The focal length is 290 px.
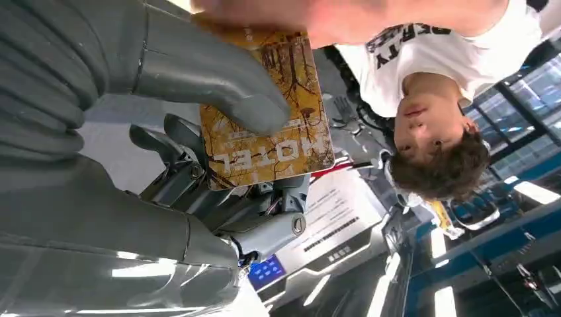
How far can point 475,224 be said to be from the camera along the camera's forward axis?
1.695 m

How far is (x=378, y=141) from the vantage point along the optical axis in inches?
74.13
